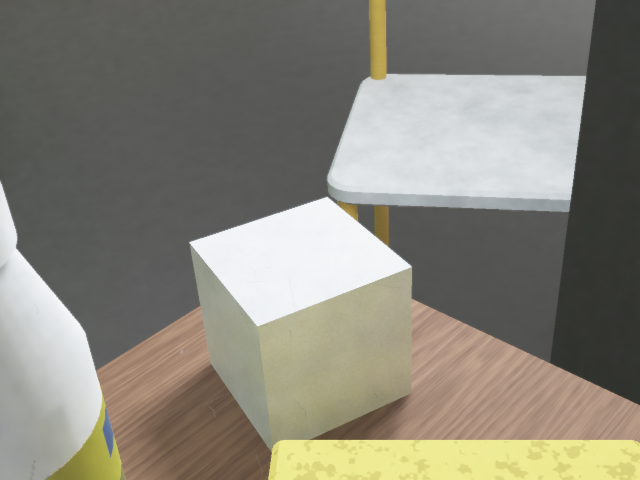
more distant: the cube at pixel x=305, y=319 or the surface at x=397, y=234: The surface at x=397, y=234.
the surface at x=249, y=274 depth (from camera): 0.23 m.
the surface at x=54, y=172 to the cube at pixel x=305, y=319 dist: 2.11 m.
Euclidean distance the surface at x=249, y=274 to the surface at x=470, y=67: 2.56 m.
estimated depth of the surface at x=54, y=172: 2.20 m.
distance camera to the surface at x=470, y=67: 2.67 m.
